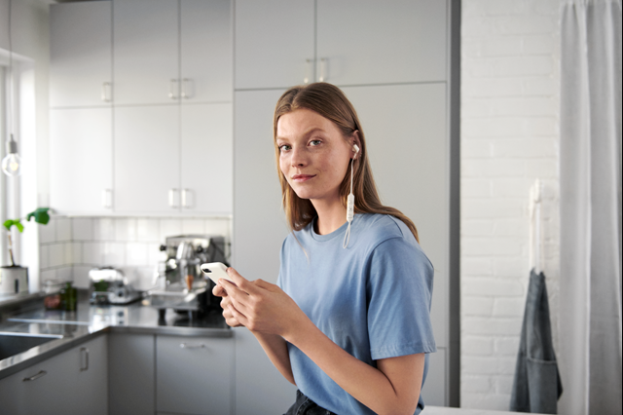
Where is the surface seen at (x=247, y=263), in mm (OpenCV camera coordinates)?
(-326, 286, 2146)

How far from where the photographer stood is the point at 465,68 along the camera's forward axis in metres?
2.00

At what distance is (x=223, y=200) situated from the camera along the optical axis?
2490 millimetres

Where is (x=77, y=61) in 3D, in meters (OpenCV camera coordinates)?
(-1.48, -0.92, 2.66)

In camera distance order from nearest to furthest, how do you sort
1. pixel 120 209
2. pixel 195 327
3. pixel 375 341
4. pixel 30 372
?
pixel 375 341 → pixel 30 372 → pixel 195 327 → pixel 120 209

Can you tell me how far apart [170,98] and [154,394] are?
66.4 inches

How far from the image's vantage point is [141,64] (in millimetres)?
2582

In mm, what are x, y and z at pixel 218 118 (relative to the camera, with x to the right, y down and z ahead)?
(-552, -529, 2498)

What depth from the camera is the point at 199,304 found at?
2412mm

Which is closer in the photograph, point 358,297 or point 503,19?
point 358,297

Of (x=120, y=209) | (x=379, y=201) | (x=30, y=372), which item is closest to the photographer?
(x=379, y=201)

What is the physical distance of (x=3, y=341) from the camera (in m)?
2.21

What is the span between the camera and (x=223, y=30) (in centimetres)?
249

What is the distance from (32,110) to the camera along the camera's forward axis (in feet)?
8.66

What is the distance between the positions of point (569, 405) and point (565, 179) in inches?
39.8

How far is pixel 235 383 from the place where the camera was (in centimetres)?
218

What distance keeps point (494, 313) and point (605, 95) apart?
110 centimetres

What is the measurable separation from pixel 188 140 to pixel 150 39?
2.21ft

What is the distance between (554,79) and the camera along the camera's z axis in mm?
1944

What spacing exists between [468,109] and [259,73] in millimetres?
1040

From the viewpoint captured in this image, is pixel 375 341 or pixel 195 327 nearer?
pixel 375 341

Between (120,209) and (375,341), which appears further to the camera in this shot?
(120,209)

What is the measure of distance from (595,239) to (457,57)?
41.8 inches
